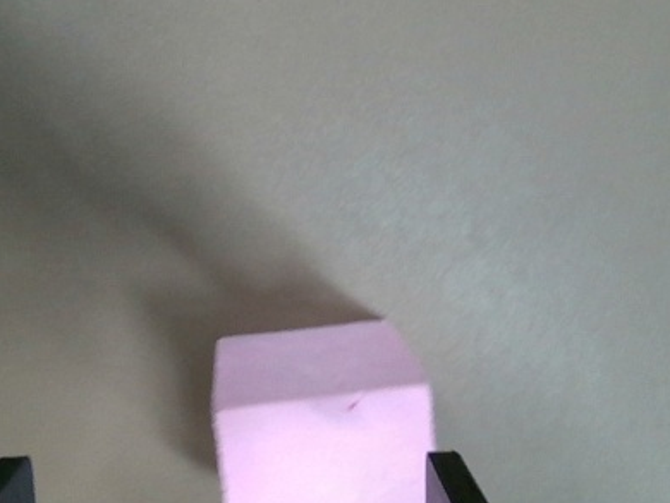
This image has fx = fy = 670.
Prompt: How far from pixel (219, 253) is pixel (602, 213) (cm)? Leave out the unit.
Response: 14.2

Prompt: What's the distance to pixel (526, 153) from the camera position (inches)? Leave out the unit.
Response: 9.6

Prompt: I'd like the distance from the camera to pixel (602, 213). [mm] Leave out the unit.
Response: 254

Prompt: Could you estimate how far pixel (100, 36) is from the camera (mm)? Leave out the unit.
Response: 212

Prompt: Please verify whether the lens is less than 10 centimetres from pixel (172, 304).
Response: no

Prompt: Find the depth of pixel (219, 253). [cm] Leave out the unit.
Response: 23.4

